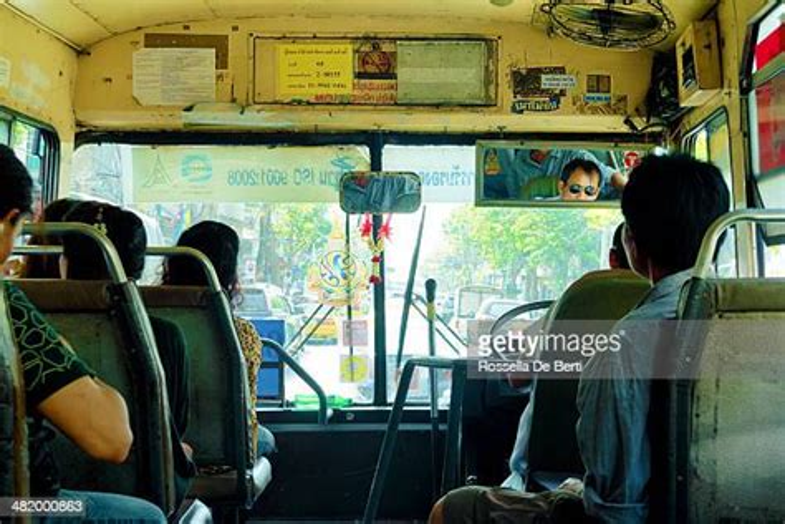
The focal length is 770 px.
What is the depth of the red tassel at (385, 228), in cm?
372.4
